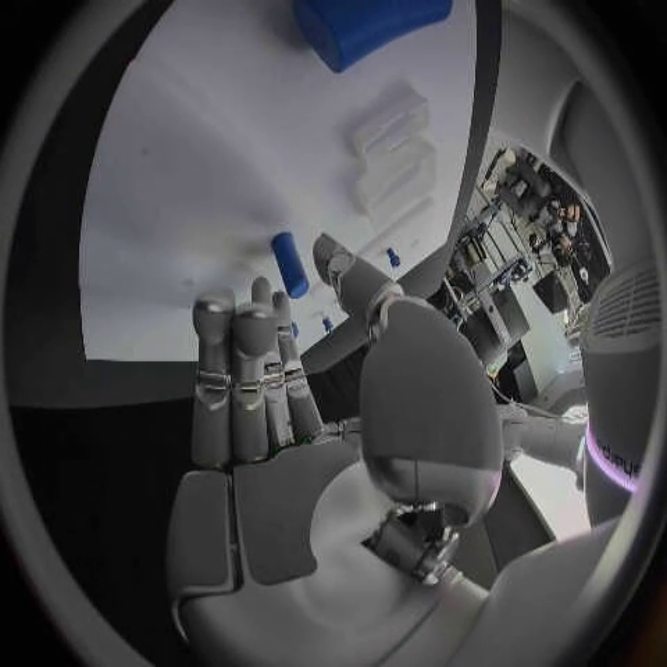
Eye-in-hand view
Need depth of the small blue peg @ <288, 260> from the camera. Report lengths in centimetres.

Maybe 12cm.

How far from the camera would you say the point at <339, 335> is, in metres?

Depth: 0.48m.

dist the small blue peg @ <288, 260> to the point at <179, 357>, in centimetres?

Around 19cm.

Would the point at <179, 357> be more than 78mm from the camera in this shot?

yes

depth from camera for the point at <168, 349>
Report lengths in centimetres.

I'd estimate 17cm.

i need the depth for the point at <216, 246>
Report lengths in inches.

Its depth is about 4in.

